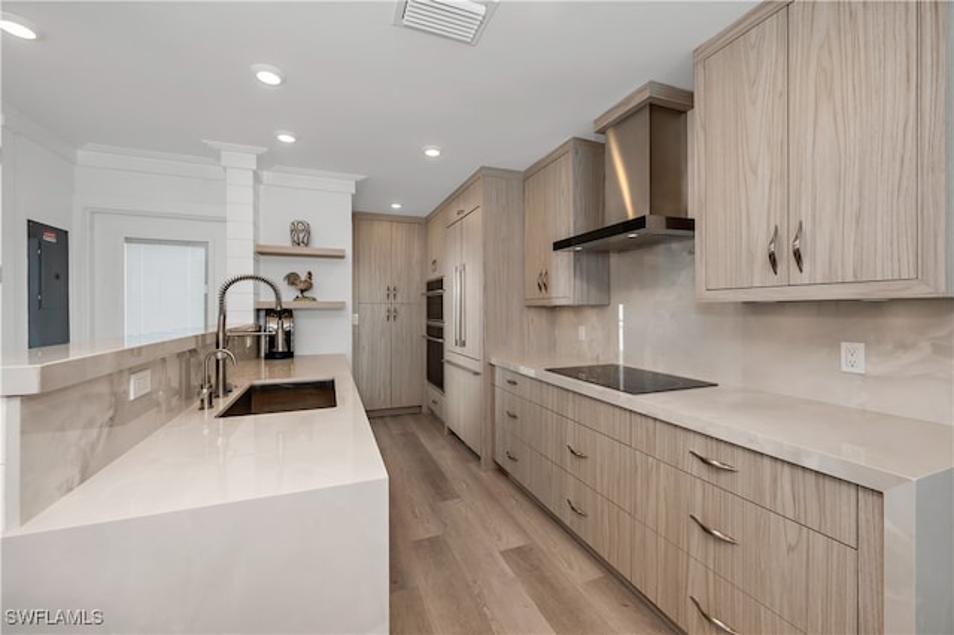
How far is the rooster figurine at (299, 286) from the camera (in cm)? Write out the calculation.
Endpoints: (284, 280), (313, 280)
Real size ≈ 23.7 cm
Apparent size = 313 - 284 = 29 px
Focal length ≈ 410 px
Depth = focal length × real size / apparent size = 410 × 23.7 / 29 = 335.1 cm
